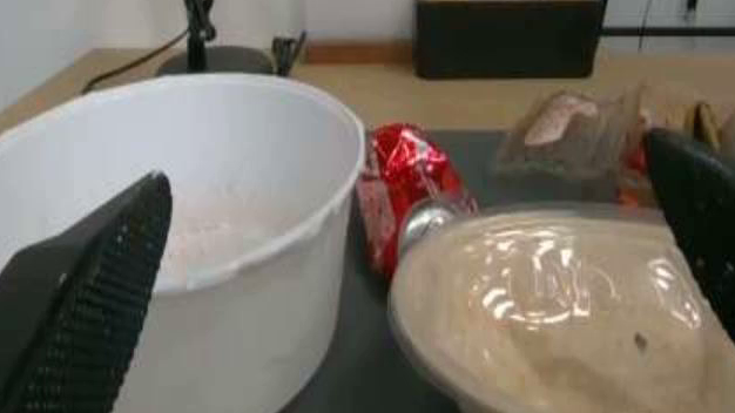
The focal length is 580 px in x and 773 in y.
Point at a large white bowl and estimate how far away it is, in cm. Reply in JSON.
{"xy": [260, 156], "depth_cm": 44.0}
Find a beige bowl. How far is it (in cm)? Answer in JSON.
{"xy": [608, 397], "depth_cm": 29.5}
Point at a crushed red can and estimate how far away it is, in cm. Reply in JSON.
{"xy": [409, 170], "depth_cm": 45.6}
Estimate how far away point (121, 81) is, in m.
0.744
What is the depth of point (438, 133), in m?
0.601
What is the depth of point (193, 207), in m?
0.448
